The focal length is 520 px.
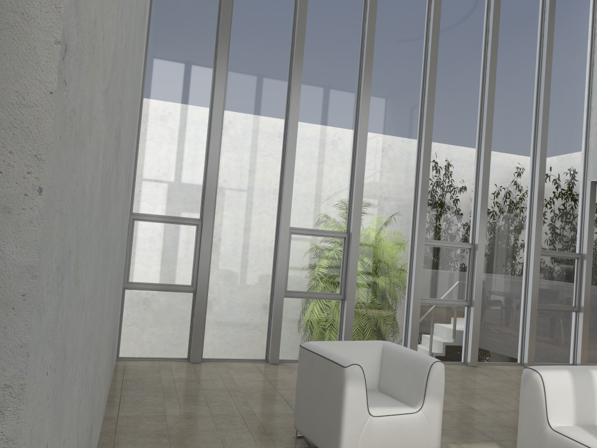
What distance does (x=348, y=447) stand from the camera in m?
3.19

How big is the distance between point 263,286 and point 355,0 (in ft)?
12.5

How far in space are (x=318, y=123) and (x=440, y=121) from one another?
5.69 feet

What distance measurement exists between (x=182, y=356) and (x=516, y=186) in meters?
5.01

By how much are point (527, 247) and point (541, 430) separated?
14.3ft

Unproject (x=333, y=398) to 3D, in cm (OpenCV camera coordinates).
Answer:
(22, 111, 329)

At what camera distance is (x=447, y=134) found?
22.8 ft

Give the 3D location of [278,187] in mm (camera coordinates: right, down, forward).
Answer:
(-244, -441, 6261)

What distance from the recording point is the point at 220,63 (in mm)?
5967

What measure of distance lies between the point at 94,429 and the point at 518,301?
6.04 metres

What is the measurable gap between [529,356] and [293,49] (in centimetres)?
518

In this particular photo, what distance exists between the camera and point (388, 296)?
6655 mm

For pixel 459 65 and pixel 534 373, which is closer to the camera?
pixel 534 373

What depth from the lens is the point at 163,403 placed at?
4324 millimetres

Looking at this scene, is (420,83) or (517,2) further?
(517,2)

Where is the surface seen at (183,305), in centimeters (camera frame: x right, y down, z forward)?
(-131, 94, 591)

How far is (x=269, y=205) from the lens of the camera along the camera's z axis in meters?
6.22

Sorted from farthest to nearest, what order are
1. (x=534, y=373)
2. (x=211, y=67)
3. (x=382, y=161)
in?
(x=382, y=161) > (x=211, y=67) > (x=534, y=373)

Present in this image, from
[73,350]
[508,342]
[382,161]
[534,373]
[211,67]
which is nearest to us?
[73,350]

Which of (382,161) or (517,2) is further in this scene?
(517,2)

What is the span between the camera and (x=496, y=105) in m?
7.18

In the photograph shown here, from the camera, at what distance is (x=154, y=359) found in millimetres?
5806

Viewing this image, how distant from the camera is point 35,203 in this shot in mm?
869
